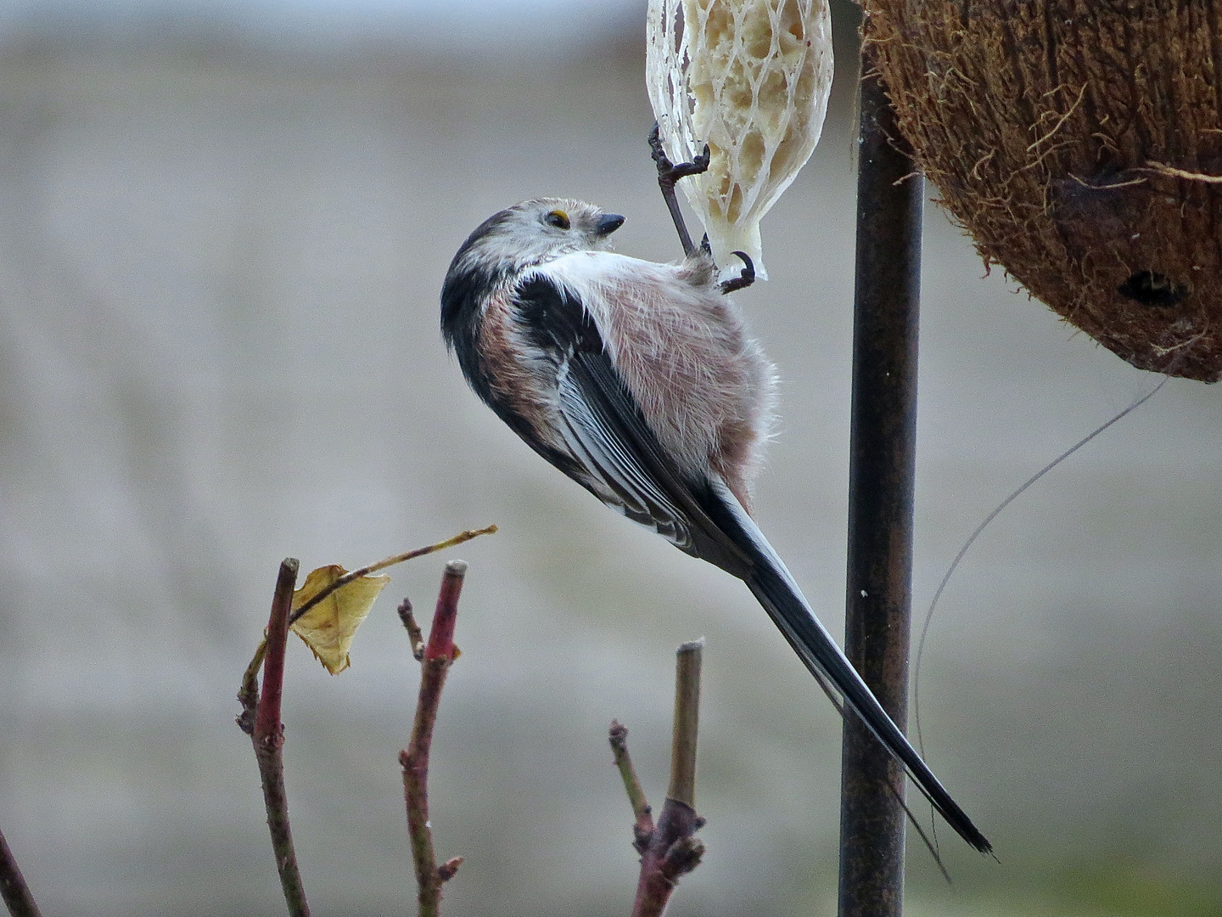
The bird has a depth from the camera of 0.29 m.
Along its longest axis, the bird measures 0.13 m.
